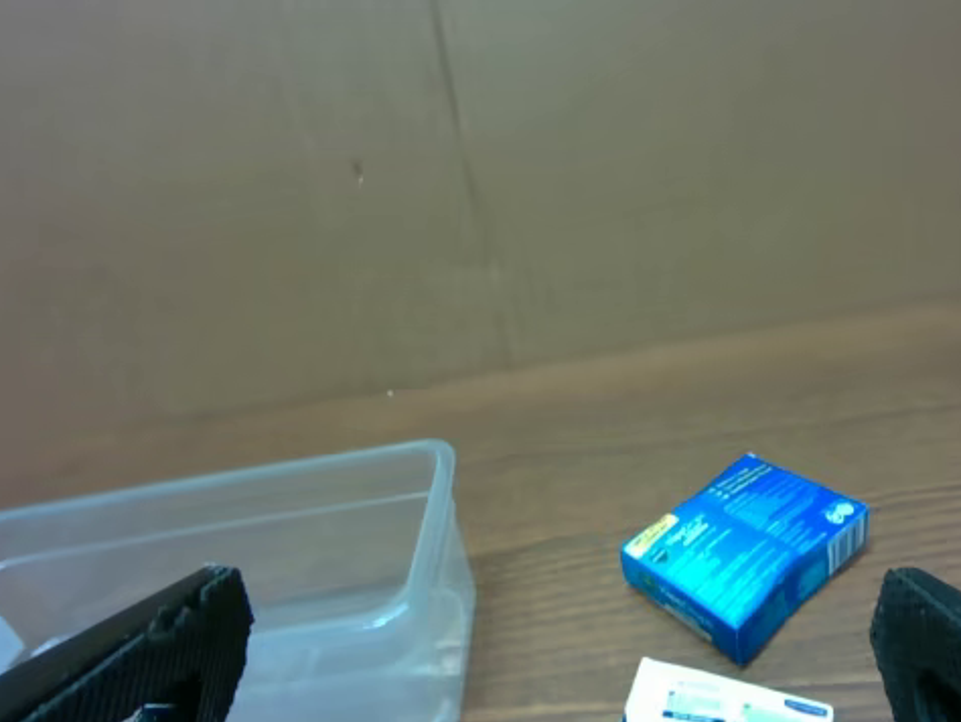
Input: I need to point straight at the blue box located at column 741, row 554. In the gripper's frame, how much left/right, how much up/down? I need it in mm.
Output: 97 millimetres to the right, 160 millimetres down
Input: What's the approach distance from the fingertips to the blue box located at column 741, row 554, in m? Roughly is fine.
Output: 0.20 metres
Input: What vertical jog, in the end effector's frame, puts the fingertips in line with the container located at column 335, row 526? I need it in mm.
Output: 181 millimetres down
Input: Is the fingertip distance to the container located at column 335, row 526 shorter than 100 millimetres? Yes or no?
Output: no
